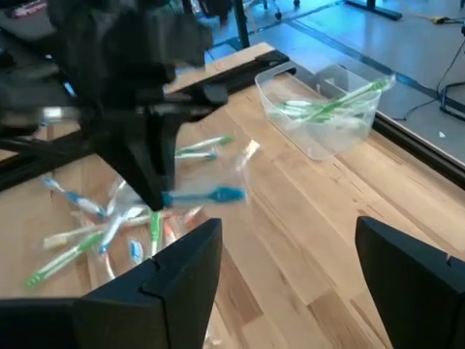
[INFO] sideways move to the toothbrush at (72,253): left by 11.0 inches
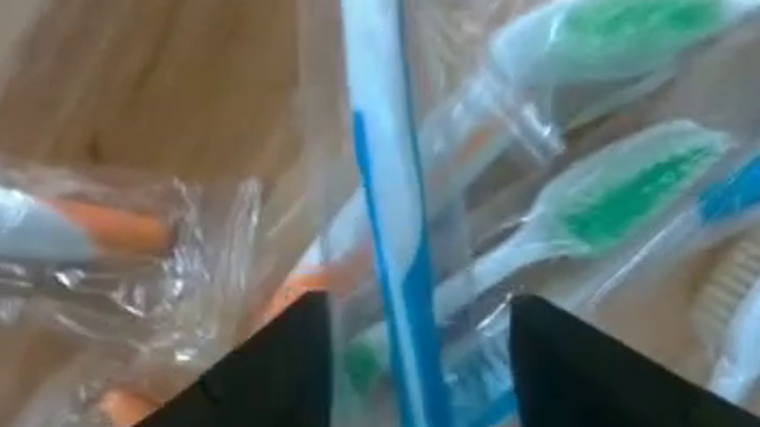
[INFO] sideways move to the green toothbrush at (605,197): right by 1.1 inches
